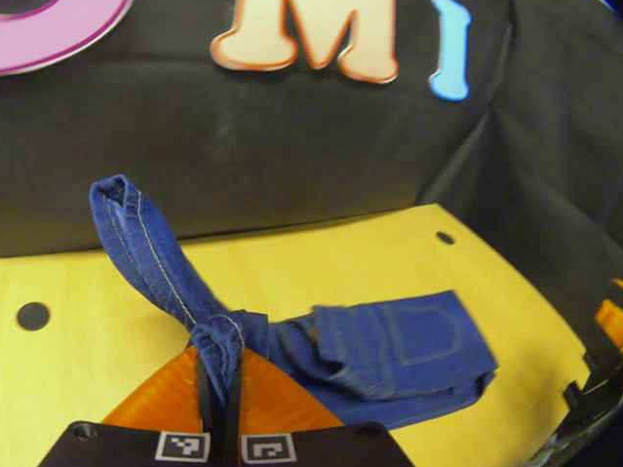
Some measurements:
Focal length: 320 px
Tell me the distance from the camera to the back pocket at (x=418, y=337). (Unit: inches) Format: JSON
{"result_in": 16}
Which of the point at (x=408, y=108) and the point at (x=194, y=66) is at the front, depth-wise? Format: JSON
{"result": "point at (x=194, y=66)"}
Let me know how far beyond the point at (x=214, y=350) the point at (x=431, y=354) sits along the viewing direction. (Unit: inches) Format: JSON
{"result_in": 11}
Please compare the point at (x=99, y=45) and the point at (x=46, y=370) and say which is nearer to the camera. Format: JSON
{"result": "point at (x=99, y=45)"}
For the log: distance between the point at (x=99, y=45) and the point at (x=408, y=108), in inches? Format: JSON
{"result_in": 20}
If I'm looking through this camera, how far away is the point at (x=92, y=323), in inches? Format: JSON
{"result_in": 12}
Any idea how far the back pocket at (x=418, y=337) is from the point at (x=214, y=350), in inches? Format: JSON
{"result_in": 14}
Next, the distance between the point at (x=92, y=323) and the point at (x=46, y=370). (Unit: inches) Format: JSON
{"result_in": 4}
